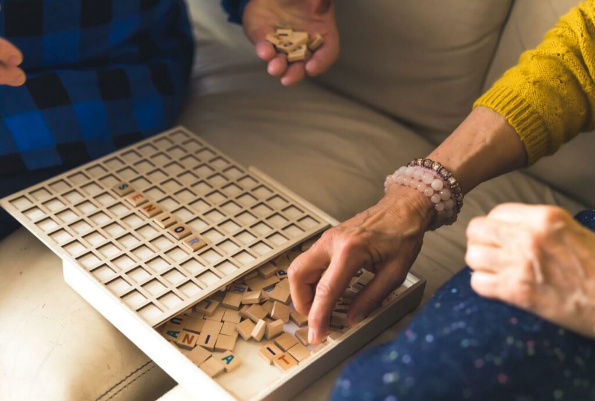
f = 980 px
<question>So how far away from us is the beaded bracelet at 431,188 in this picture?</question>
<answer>about 0.96 m</answer>
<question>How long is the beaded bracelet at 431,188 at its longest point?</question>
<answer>about 0.07 m</answer>
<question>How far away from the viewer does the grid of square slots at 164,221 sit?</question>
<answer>about 1.03 m</answer>
